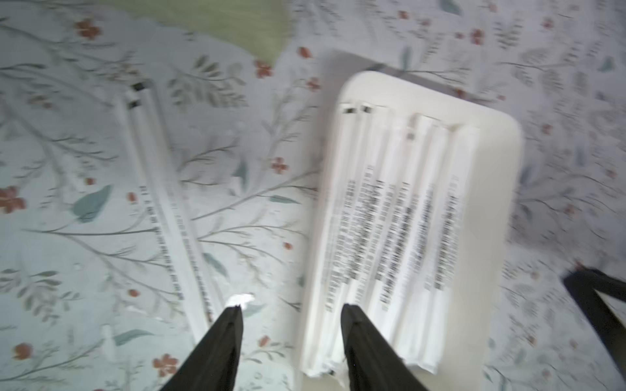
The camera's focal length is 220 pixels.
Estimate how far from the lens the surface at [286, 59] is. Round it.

7 inches

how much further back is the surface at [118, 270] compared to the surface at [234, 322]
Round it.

3 inches

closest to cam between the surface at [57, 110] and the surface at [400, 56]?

the surface at [57, 110]

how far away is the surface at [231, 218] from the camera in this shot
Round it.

7 inches

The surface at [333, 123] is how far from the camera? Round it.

8 inches

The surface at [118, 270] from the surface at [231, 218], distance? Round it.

4 inches

